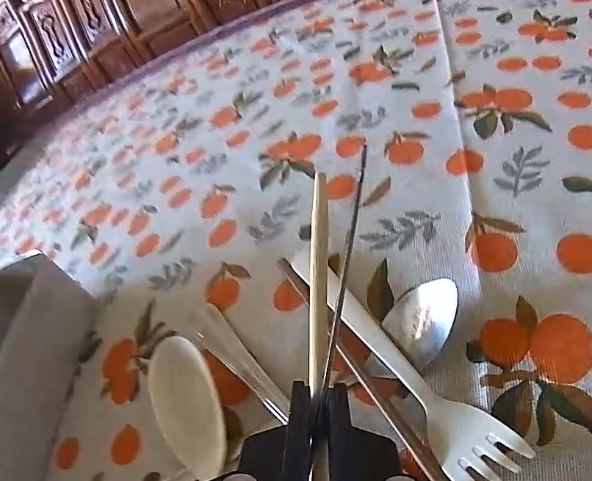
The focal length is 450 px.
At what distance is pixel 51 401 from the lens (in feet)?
0.76

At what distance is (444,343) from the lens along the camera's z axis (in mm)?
158

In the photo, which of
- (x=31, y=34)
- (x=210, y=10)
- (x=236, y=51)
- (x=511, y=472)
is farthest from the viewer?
(x=31, y=34)

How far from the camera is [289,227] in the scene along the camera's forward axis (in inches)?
9.82

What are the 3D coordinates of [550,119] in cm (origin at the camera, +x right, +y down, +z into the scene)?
(13.9, -7.0, 21.6)

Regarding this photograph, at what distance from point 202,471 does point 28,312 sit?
0.15 meters

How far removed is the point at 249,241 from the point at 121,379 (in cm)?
10.7

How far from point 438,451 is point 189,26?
1399 mm

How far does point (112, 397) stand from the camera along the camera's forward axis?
224 mm

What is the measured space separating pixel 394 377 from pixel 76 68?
1711 mm

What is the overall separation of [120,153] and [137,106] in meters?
0.14

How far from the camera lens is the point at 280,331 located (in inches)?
7.96

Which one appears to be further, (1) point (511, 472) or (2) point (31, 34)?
(2) point (31, 34)

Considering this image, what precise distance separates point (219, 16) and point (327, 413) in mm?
1347

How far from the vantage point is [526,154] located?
0.676 feet

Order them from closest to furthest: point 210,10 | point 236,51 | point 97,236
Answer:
point 97,236 → point 236,51 → point 210,10

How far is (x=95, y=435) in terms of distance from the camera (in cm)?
21.1

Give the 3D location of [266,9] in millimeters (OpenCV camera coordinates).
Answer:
(-86, -630, 1115)

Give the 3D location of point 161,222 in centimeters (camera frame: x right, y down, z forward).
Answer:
(-9.8, -1.4, 32.1)

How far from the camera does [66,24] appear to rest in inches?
53.57

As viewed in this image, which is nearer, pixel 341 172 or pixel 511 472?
pixel 511 472

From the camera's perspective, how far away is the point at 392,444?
9.2 cm

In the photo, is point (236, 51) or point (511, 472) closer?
point (511, 472)
